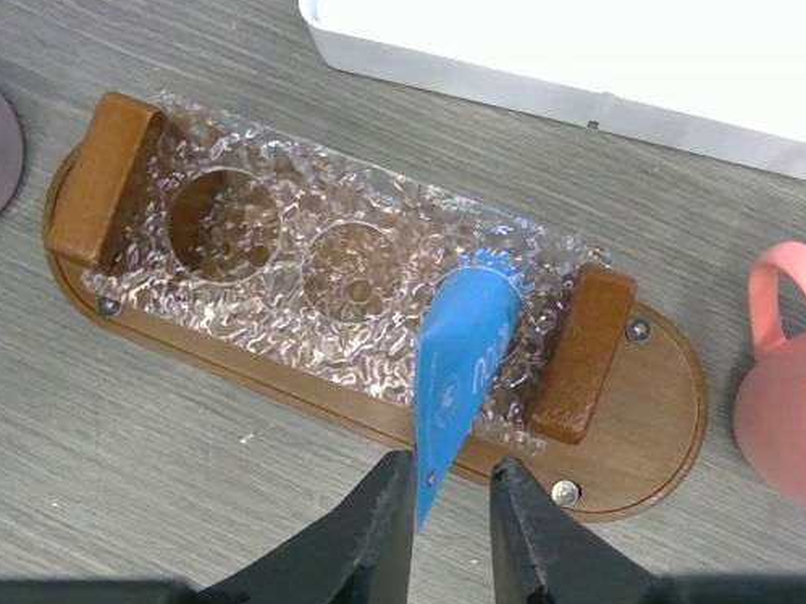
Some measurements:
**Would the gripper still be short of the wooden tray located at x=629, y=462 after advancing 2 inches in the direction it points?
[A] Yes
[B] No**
[A]

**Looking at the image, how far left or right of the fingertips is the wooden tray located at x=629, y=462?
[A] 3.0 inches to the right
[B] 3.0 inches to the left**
[A]

